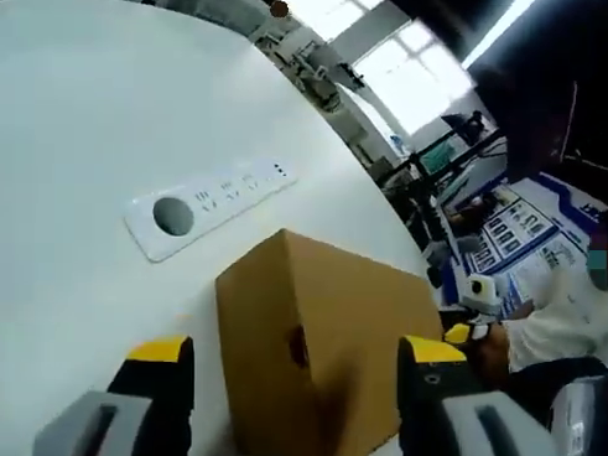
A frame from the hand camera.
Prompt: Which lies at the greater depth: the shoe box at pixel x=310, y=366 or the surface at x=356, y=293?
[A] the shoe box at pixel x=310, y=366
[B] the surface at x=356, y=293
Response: B

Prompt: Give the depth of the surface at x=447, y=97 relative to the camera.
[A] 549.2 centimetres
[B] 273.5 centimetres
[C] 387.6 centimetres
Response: C

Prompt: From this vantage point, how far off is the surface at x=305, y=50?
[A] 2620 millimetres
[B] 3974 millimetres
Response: B

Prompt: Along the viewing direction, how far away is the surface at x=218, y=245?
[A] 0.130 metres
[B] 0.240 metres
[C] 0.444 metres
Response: B

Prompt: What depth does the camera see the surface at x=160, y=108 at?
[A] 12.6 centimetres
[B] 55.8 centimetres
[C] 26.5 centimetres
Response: C

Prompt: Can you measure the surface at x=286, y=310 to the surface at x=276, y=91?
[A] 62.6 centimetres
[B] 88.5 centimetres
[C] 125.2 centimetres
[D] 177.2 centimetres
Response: A

